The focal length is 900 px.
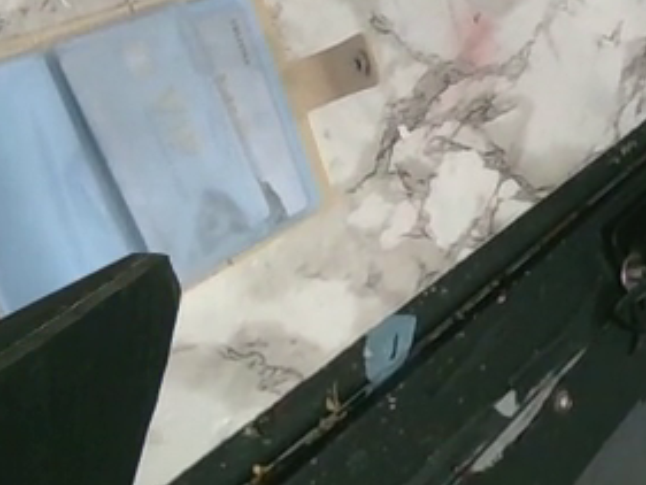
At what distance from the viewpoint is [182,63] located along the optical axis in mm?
339

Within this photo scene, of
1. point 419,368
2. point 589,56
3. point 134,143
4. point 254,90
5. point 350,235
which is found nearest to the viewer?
point 134,143

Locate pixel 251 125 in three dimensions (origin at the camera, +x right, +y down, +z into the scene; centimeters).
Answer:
(-2.7, -4.6, 35.9)

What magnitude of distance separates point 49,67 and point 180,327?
105mm

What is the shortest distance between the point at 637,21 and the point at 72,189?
1.296 ft

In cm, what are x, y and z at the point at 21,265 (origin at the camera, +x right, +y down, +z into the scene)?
(-9.3, 0.6, 30.0)

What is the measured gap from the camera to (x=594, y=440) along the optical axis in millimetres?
513

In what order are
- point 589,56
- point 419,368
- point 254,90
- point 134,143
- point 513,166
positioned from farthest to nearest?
point 589,56 → point 513,166 → point 419,368 → point 254,90 → point 134,143

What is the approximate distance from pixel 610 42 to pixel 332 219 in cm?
24.8

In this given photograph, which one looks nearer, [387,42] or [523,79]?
[387,42]

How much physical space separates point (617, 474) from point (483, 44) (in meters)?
0.268

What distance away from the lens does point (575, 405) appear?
502mm

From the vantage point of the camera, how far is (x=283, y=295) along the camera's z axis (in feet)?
1.244

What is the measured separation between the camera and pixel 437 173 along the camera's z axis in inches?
17.20

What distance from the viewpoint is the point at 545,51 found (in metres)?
0.492

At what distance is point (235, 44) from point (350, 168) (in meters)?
0.080

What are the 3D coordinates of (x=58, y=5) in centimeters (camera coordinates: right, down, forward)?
(-8.9, -8.1, 31.9)

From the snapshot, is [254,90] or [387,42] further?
[387,42]

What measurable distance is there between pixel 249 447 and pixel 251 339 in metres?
0.043

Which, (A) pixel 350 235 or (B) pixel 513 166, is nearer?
(A) pixel 350 235

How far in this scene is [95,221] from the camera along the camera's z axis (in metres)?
0.320

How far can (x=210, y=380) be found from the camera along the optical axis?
358 millimetres

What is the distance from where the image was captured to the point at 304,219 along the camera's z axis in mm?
379
